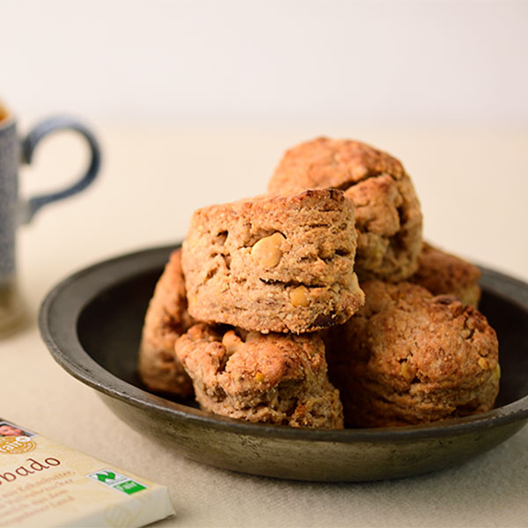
the mug handle actual length: 5.1 cm
grip width for the scone at [274, 263]: 5.4 cm
depth of the scone at [274, 263]: 42.5 cm
the mug handle est. width: 3.5 cm
